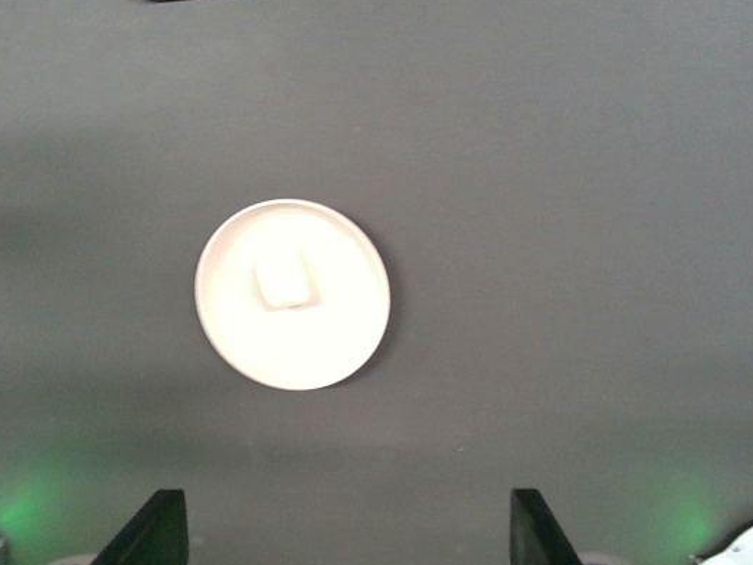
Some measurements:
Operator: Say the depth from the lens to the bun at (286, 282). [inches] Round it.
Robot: Looks like 22 in.
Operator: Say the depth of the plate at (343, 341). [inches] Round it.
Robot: Looks like 22 in.
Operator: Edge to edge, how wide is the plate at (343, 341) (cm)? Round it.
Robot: It's about 20 cm across.
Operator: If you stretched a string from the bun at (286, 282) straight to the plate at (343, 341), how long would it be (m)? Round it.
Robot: They're about 0.08 m apart.
